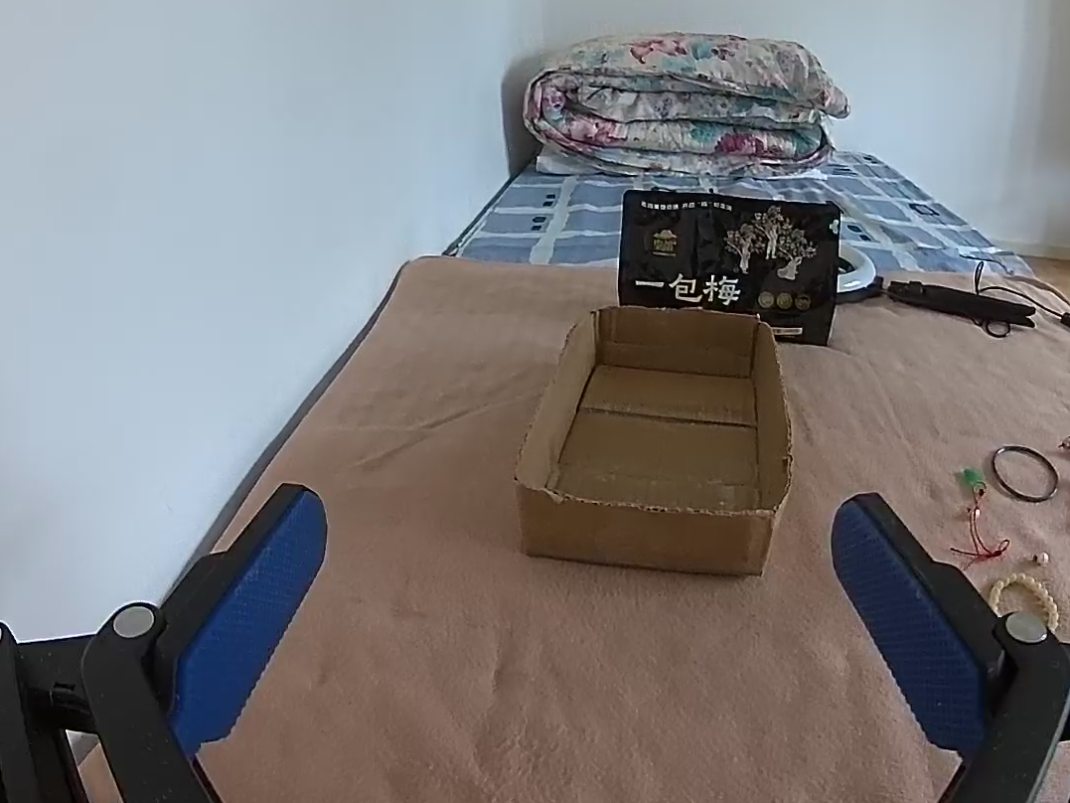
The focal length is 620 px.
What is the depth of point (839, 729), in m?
0.26
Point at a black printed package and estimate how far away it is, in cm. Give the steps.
Pixel: (760, 259)
Edges: (620, 255), (837, 275)
Size in pixels = √((837 − 620)² + (275 − 255)²) = 218 px
True size ≈ 23.6 cm
Distance = focal length × true size ÷ size in pixels = 620 × 23.6 ÷ 218 = 67.1 cm
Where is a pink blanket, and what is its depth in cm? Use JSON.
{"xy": [705, 757], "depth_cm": 25.3}
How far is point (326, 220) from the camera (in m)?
0.60
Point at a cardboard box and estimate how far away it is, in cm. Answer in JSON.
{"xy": [656, 456], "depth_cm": 47.3}
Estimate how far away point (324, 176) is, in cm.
58.6
